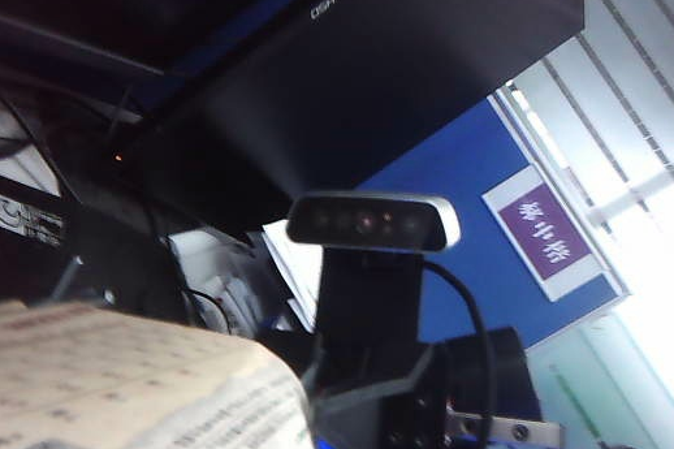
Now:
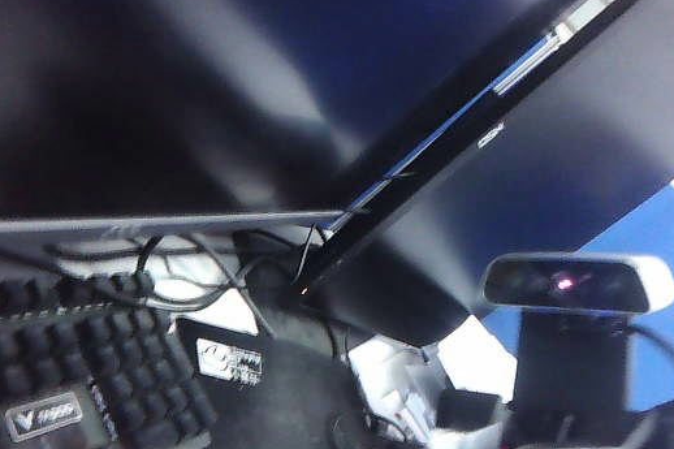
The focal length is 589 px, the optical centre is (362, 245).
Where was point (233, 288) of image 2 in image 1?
[32, 145]
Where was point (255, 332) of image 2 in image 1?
[57, 195]
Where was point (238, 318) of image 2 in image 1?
[38, 179]
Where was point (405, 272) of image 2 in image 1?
[231, 153]
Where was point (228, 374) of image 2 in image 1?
[21, 230]
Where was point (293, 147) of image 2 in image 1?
out of view
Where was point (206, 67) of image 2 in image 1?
out of view
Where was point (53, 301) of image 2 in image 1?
out of view
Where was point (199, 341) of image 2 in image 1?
out of view
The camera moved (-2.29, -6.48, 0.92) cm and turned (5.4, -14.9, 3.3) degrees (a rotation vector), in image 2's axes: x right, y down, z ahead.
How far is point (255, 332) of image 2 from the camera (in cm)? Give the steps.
In image 1: (57, 195)
Lens distortion: small
Corrected for the turn = (57, 195) rotated by (-5.4, 14.9, -3.3) degrees = (232, 265)
Shift in y = 265 - 332 = -67 px
Pixels from centre = 265 - 245 = 20 px
Depth = (focal length × move down - pixels from centre × move ahead) / shift = (589 × (-6.48) - 20 × 0.92) / (-67) = (-3816.72 - 18.4) / (-67) = -3835.12 / (-67) = 57.2 cm
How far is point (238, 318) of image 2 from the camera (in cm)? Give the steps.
In image 1: (38, 179)
Lens distortion: small
Corrected for the turn = (38, 179) rotated by (-5.4, 14.9, -3.3) degrees = (216, 251)
Shift in y = 251 - 318 = -67 px
Pixels from centre = 251 - 245 = 6 px
Depth = (focal length × move down - pixels from centre × move ahead) / shift = (589 × (-6.48) - 6 × 0.92) / (-67) = (-3816.72 - 5.52) / (-67) = -3822.24 / (-67) = 57.0 cm
